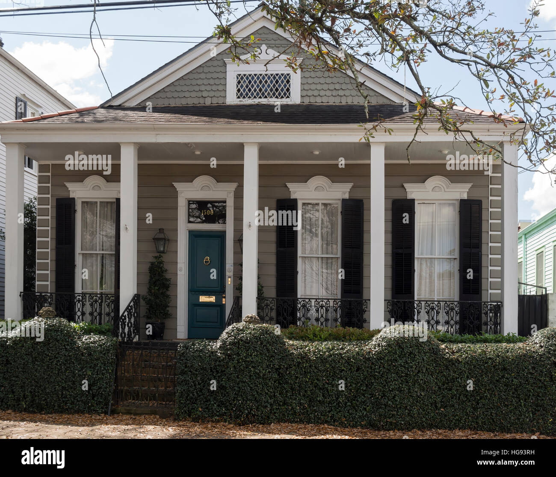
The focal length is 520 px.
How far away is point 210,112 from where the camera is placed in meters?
10.3

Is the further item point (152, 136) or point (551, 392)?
point (152, 136)

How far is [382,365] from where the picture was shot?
7.21 metres

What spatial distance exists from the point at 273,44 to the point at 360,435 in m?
8.09

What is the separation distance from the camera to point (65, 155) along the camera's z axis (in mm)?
10758

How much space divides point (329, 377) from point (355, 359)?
435 millimetres

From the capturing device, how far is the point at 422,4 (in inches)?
246

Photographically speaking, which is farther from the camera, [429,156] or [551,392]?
[429,156]

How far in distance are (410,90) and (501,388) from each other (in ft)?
21.0

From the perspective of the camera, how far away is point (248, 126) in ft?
29.8

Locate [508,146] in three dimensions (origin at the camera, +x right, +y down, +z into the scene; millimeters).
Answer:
(3980, -1579, 9031)

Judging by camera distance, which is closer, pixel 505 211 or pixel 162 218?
pixel 505 211

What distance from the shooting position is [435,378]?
7156mm

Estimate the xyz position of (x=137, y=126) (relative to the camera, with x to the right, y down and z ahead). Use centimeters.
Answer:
(-248, -197, 922)

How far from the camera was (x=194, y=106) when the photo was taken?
11047 mm

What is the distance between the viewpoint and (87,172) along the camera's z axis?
11.1 metres

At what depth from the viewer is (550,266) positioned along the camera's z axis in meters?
16.5

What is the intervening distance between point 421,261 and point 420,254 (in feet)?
0.47

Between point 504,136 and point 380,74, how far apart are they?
3.16 meters

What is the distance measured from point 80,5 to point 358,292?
7.38 meters

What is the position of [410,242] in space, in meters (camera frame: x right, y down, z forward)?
(2.64, 0.08, 10.43)
